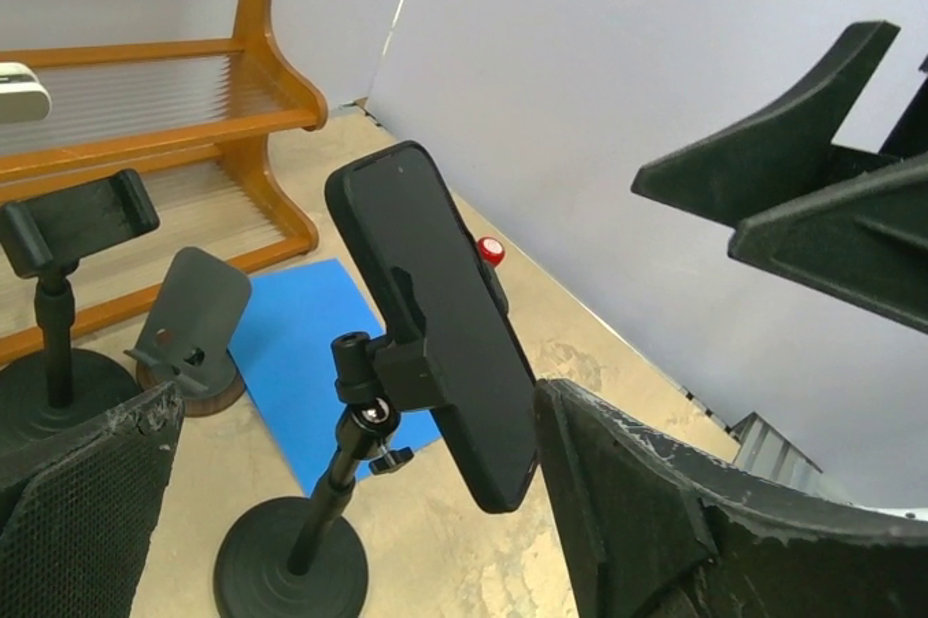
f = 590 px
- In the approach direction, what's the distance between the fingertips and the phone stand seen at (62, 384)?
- 15.2 centimeters
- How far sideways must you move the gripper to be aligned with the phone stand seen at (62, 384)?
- 23.1 centimeters to the left
